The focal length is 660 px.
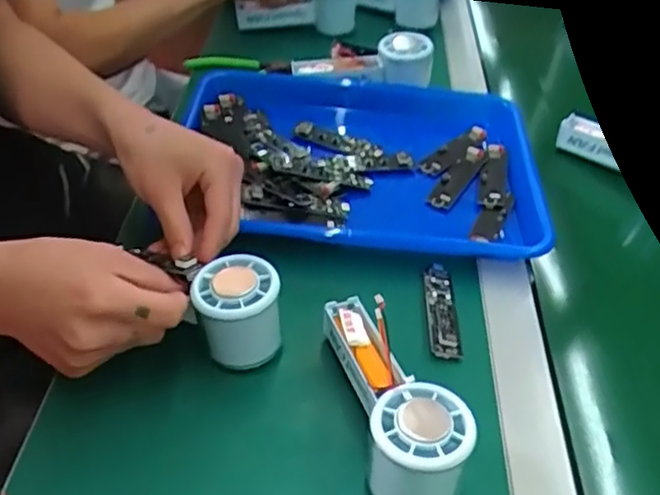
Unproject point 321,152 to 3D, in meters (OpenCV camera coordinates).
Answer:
(-0.008, -0.092, 0.639)

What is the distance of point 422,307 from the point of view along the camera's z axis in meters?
0.503

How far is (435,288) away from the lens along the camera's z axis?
1.708 feet

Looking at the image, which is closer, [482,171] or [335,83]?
[482,171]

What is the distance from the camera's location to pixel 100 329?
0.387 m

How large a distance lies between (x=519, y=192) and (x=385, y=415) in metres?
0.309

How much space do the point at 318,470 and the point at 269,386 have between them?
2.66 inches

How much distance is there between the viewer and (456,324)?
0.494 m

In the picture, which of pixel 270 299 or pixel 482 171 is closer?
pixel 270 299

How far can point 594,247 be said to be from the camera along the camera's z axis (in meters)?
0.707

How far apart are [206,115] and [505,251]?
317 mm

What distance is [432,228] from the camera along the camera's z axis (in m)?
0.570

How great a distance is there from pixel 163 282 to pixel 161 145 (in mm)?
96

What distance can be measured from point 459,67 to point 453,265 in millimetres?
764

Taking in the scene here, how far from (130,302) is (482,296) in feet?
0.900

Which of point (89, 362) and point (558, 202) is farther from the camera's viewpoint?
point (558, 202)

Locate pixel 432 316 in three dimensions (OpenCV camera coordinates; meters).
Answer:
(0.077, 0.052, 0.495)

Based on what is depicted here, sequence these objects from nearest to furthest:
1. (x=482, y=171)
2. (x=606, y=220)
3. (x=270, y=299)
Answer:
1. (x=270, y=299)
2. (x=482, y=171)
3. (x=606, y=220)

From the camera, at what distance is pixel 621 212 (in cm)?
69.4

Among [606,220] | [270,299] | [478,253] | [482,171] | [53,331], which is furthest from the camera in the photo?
[606,220]

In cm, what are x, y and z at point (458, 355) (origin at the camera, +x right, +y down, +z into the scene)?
(9.2, 7.8, 47.6)

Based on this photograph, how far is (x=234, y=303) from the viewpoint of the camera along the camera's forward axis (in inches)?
16.48

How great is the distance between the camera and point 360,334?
450 mm
